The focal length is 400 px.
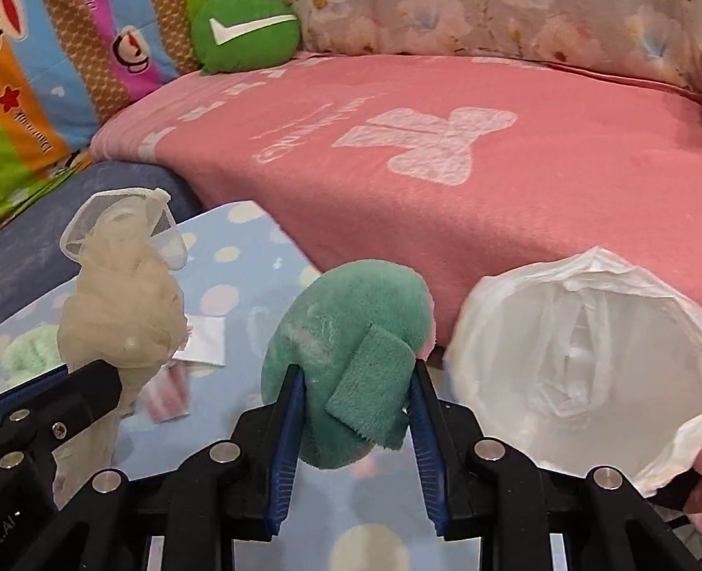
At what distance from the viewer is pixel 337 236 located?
0.545 m

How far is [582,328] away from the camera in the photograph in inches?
15.06

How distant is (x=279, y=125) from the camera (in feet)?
2.187

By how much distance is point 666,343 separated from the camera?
0.305 m

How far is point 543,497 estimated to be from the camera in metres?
0.062

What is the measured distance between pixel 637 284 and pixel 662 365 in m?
0.091

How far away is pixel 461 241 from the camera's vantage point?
0.432m

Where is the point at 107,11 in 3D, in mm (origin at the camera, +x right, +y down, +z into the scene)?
(-668, -738, 744)

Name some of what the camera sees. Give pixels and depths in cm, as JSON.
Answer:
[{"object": "white-lined trash bin", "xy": [587, 361], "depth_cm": 40.0}, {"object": "green round cushion", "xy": [245, 32], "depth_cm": 103.8}, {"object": "pink blanket", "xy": [516, 180], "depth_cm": 44.0}]

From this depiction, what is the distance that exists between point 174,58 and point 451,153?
3.338 ft

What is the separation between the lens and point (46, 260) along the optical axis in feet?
1.933

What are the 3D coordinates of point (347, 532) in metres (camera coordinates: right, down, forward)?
(-0.003, 0.166, 0.233)

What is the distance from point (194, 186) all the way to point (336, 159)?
1.163 ft

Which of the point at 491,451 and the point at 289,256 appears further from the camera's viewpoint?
the point at 289,256

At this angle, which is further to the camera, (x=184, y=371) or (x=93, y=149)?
(x=93, y=149)

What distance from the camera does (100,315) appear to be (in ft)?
0.424

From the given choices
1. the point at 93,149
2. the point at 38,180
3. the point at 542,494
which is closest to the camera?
the point at 542,494

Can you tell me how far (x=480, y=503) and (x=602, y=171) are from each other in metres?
0.515
